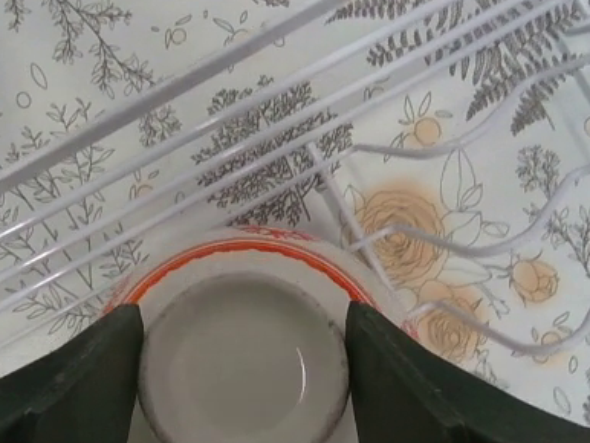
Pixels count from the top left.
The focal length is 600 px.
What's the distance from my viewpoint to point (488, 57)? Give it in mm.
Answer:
245 millimeters
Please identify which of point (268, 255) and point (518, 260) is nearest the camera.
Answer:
point (268, 255)
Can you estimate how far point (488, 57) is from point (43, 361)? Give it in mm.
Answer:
208 millimeters
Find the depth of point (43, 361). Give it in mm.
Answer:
100 millimeters
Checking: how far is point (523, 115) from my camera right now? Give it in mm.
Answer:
246 millimeters
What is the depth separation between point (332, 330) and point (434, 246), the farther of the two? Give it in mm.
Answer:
105 millimeters
